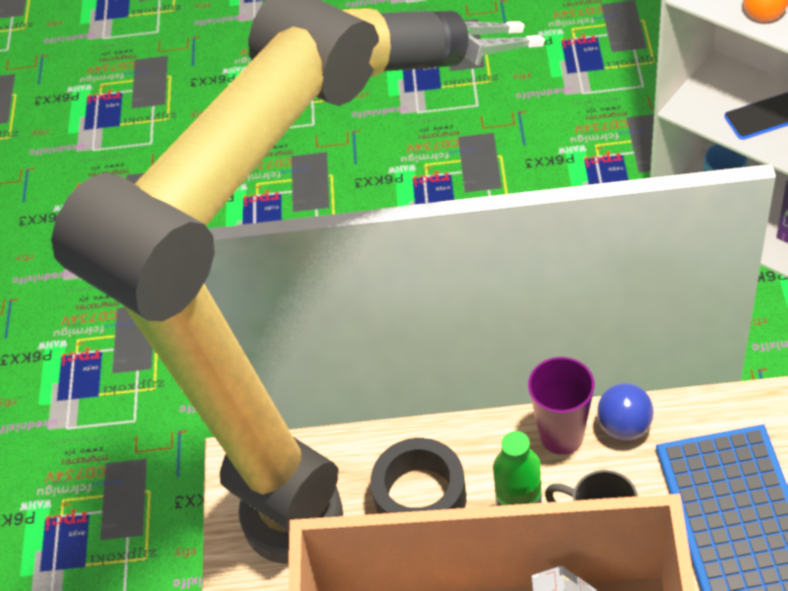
Need depth of the cup at 561,393 from the camera. Report lengths in meters.
approx. 1.67 metres
Let me check the distance from the bottle at 516,472 to the cup at 561,393. Report lengths in meters.
approx. 0.18 metres
In terms of distance from the camera, by what margin does the surface at 454,57 exceed the surface at 132,219, in meters?
approx. 0.38 metres
How distant is the surface at 472,5 from the ball at 624,412, in meters?
approx. 1.81 metres
From the camera's point of view, is the surface at 31,83 or the bottle at 516,472 farther away?
the surface at 31,83
how far is the surface at 295,45 from the surface at 31,83 in real life
Report lengths in meters.
approx. 2.03 metres
State how much farther from the camera the surface at 472,5 is than the surface at 295,45. Report lengths in meters.
approx. 1.89 metres
